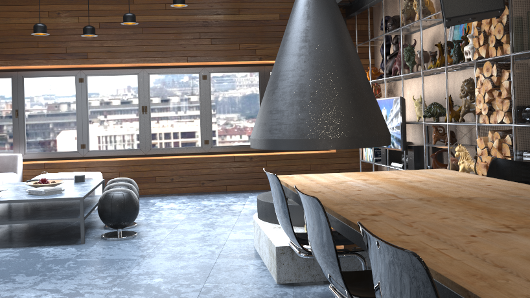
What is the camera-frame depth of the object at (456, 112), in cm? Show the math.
Edge pixels: (450, 95), (449, 122)
Physical size across the view ~ 27.3 cm
Size in pixels = sqrt((450 - 449)**2 + (122 - 95)**2) = 27 px
Focal length ~ 570 px
Depth = focal length * physical size / size in pixels = 570 * 27.3 / 27 = 576.3 cm
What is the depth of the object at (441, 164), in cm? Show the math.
Edge pixels: (431, 159), (457, 159)
Physical size across the view ~ 27.8 cm
Size in pixels = 457 - 431 = 26 px
Depth = focal length * physical size / size in pixels = 570 * 27.8 / 26 = 609.5 cm
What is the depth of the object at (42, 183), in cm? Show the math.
Edge pixels: (26, 183), (62, 182)
Physical size across the view ~ 38.2 cm
Size in pixels = sqrt((62 - 26)**2 + (183 - 182)**2) = 36 px
Depth = focal length * physical size / size in pixels = 570 * 38.2 / 36 = 604.8 cm
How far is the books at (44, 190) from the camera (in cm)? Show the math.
Edge pixels: (27, 192), (63, 189)
Physical size across the view ~ 34.9 cm
Size in pixels = sqrt((63 - 27)**2 + (192 - 189)**2) = 36 px
Depth = focal length * physical size / size in pixels = 570 * 34.9 / 36 = 552.6 cm
